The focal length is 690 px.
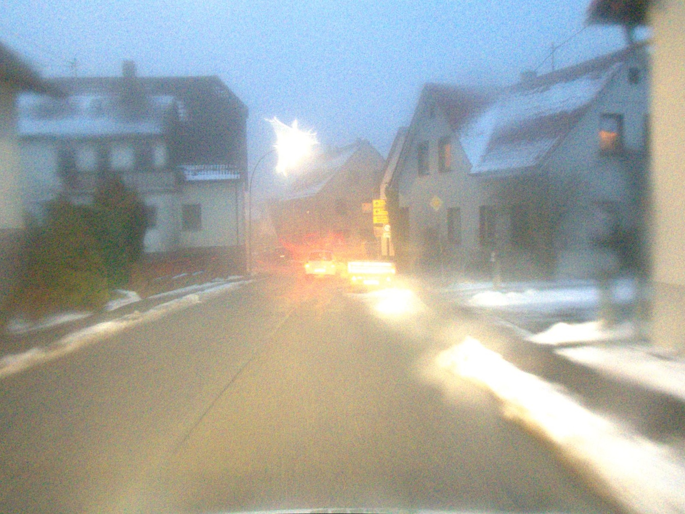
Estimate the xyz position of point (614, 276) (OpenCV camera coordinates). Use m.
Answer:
(4.43, 0.30, 11.34)

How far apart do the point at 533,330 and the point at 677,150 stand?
4358mm

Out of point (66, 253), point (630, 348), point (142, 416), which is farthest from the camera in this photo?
point (66, 253)

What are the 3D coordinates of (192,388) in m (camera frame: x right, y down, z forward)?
(-1.66, 1.38, 7.61)

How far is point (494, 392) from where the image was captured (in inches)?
298

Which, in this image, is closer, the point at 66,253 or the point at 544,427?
the point at 544,427

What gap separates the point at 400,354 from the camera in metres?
10.1

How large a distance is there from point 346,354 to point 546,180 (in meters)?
15.9

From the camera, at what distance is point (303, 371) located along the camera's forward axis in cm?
858

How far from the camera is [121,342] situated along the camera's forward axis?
11175 mm

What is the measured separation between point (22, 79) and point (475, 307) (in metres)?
11.0

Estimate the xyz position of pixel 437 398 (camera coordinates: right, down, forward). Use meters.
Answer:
(0.98, 1.40, 7.17)

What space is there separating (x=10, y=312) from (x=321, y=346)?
287 inches

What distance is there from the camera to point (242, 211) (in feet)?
114

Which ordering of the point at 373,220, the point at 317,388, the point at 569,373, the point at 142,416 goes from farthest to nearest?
the point at 373,220 → the point at 569,373 → the point at 317,388 → the point at 142,416

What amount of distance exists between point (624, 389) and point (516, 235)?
18.1m

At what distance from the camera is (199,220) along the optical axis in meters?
34.8

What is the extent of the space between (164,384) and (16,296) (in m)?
8.40

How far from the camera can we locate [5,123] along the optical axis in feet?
47.1

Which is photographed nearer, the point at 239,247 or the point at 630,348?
the point at 630,348

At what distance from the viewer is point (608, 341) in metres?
10.7

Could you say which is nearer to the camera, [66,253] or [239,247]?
[66,253]

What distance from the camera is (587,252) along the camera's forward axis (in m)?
24.7
